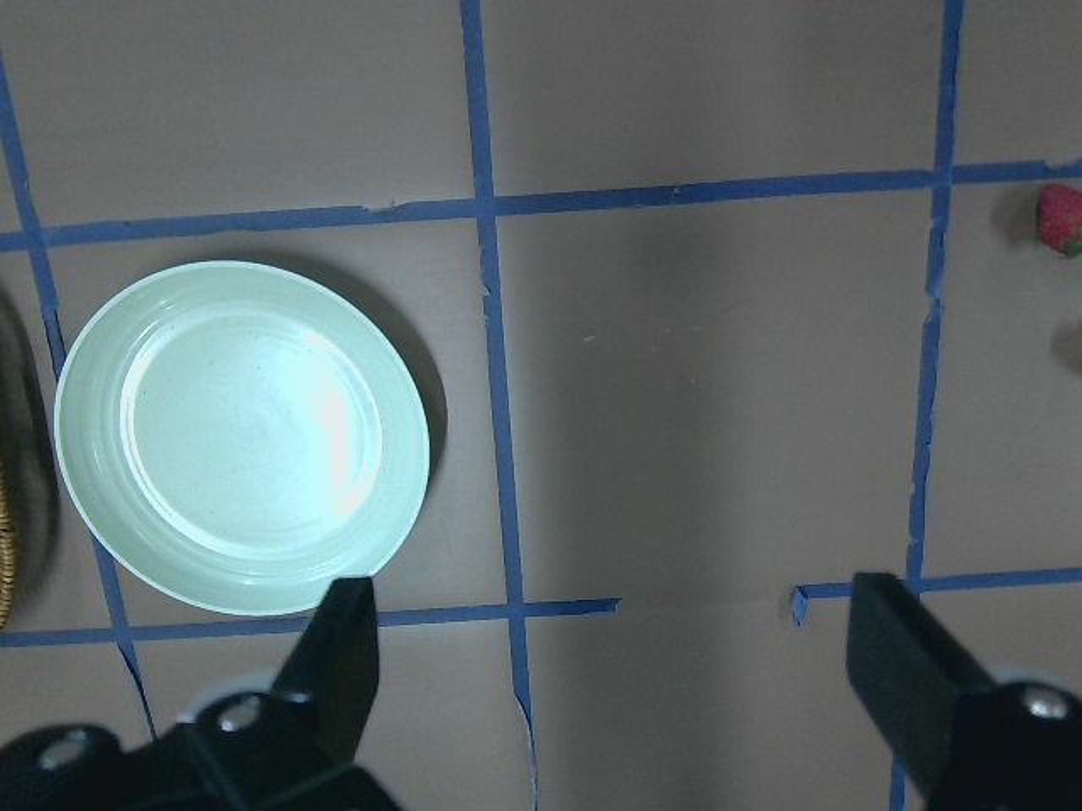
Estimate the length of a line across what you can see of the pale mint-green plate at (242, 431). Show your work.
True size ≈ 19.6 cm
Opposite edges: (85, 518), (395, 353)
Size in the image = √((395 - 85)² + (518 - 353)²) = 351 px
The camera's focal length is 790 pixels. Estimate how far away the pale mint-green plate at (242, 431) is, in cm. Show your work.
Distance = focal length × true size / size in the image = 790 × 19.6 / 351 = 44.1 cm
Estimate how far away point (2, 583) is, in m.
0.424
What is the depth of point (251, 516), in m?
0.451
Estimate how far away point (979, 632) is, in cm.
48.4
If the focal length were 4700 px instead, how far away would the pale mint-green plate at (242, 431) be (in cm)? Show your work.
Distance = focal length × true size / size in the image = 4700 × 19.6 / 351 = 262.5 cm
